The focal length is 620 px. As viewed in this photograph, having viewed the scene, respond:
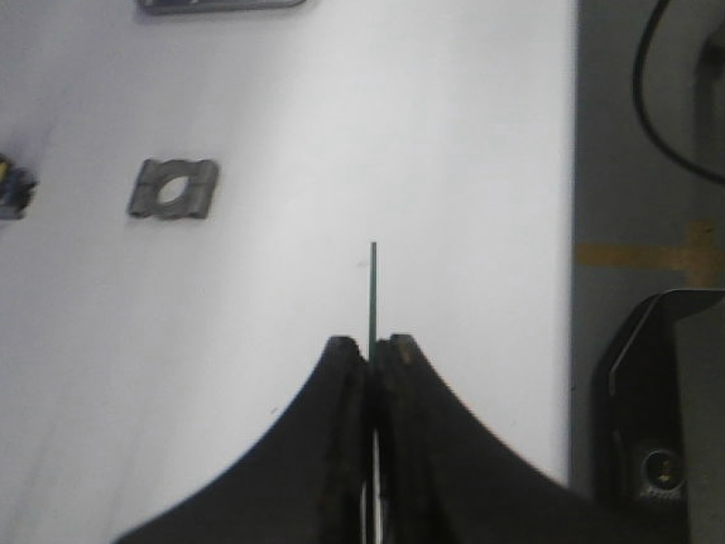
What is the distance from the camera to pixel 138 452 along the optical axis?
1.118 ft

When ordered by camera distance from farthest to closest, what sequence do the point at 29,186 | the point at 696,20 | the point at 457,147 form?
the point at 696,20, the point at 29,186, the point at 457,147

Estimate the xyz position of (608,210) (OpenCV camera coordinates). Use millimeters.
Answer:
(442, -112, 1111)

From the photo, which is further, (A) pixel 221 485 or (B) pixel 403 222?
(B) pixel 403 222

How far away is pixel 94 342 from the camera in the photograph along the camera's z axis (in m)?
0.374

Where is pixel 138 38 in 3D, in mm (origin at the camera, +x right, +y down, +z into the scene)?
(-172, -179, 470)

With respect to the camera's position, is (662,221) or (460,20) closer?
(460,20)

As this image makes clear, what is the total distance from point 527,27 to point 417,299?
19.6cm

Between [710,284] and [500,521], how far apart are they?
110.8 centimetres

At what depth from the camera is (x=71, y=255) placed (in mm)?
403

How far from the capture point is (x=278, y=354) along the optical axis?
1.129 ft

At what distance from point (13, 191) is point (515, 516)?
435mm

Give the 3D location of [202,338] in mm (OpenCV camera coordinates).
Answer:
(-91, 38, 359)

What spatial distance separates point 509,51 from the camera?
0.387 metres

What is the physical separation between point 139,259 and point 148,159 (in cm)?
6.8

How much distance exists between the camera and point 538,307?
32.1 centimetres

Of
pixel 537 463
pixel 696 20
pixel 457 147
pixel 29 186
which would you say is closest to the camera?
pixel 537 463

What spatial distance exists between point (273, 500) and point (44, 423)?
34.5 cm

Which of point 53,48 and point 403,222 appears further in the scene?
point 53,48

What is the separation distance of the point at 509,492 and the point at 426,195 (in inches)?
11.85

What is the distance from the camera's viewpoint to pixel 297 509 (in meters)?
0.064

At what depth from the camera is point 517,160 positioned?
1.169 feet

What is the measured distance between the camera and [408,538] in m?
0.080
